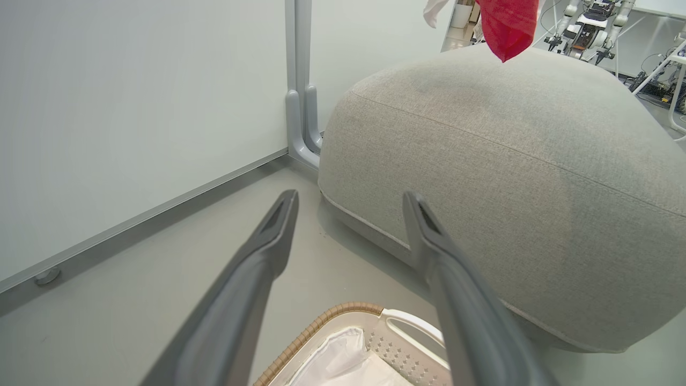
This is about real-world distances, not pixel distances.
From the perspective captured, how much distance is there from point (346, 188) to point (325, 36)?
410mm

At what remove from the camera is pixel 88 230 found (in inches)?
15.94

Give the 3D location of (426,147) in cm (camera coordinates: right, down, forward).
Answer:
(11.0, -6.1, 34.7)

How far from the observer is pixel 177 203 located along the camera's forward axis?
51.4cm

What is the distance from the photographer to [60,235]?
1.228 feet

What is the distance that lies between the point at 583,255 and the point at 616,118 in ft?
0.667

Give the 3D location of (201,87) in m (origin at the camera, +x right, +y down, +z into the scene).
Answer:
(-0.248, -0.185, 0.447)

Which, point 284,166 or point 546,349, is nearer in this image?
point 546,349

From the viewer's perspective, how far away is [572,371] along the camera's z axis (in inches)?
15.13

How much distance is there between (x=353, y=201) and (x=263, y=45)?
35.7 centimetres

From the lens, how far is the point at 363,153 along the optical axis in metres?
0.398

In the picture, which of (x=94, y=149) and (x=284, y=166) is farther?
(x=284, y=166)

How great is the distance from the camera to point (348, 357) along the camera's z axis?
320 mm

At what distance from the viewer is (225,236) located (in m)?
0.528

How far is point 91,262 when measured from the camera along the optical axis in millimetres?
447

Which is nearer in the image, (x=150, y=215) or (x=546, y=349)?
(x=546, y=349)

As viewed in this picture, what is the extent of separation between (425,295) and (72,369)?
529 millimetres
